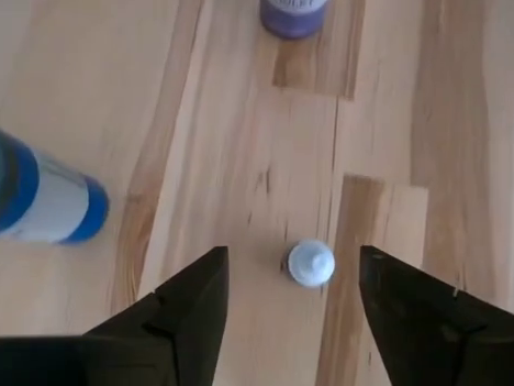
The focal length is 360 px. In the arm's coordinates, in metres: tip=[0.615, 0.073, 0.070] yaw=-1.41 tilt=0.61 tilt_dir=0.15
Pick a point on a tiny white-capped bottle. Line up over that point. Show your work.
Tiny white-capped bottle: at (312, 264)
Spot straight below the gripper: (290, 266)
Error right in the picture: about 0.007 m
Error up in the picture: about 0.000 m
Picture right, in the arm's axes = (cos(yaw), sin(yaw)) = (cos(-1.41), sin(-1.41)) = (0.160, -0.987)
Picture up, in the arm's axes = (-sin(yaw), cos(yaw)) = (0.987, 0.160)
Move = error right * picture right + error up * picture up = 0.007 * (0.160, -0.987) + 0.000 * (0.987, 0.160) = (0.001, -0.007) m
Target = tip + move = (0.615, 0.073) + (0.001, -0.007) = (0.616, 0.066) m
Length of the move = sqrt(0.001^2 + (-0.007)^2) = 0.007 m
Lined up before the move (within 0.02 m)? 0.007 < 0.02, so yes
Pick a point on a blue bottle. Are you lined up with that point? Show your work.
Blue bottle: at (6, 193)
Spot straight below the gripper: (290, 266)
Error right in the picture: about -0.084 m
Error up in the picture: about 0.018 m
Picture right, in the arm's axes = (cos(yaw), sin(yaw)) = (cos(-1.41), sin(-1.41)) = (0.160, -0.987)
Picture up, in the arm's axes = (-sin(yaw), cos(yaw)) = (0.987, 0.160)
Move = error right * picture right + error up * picture up = -0.084 * (0.160, -0.987) + 0.018 * (0.987, 0.160) = (0.004, 0.086) m
Target = tip + move = (0.615, 0.073) + (0.004, 0.086) = (0.619, 0.159) m
Length of the move = sqrt(0.004^2 + 0.086^2) = 0.086 m
Lined up (within 0.02 m)? 0.086 >= 0.02, so no
